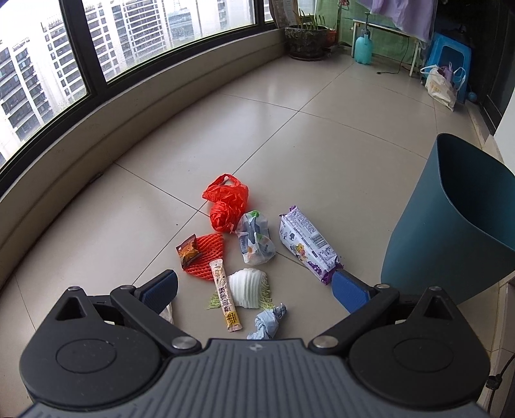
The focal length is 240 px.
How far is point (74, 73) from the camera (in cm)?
57.0
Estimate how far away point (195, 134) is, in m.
0.843
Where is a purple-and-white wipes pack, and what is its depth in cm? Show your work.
Position in the image: (307, 244)
Edge pixels: (296, 256), (320, 234)
Span in pixels = √((320 - 296)² + (256 - 234)²) = 33 px
Actual span ≈ 7.0 cm
Depth = focal length × actual span / span in pixels = 240 × 7.0 / 33 = 50.9 cm
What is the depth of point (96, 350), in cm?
4.7
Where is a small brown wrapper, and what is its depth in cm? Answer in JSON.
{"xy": [189, 251], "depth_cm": 50.0}
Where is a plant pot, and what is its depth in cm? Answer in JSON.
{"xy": [306, 39], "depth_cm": 121.2}
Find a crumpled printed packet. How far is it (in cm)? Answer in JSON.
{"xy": [256, 240], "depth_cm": 49.1}
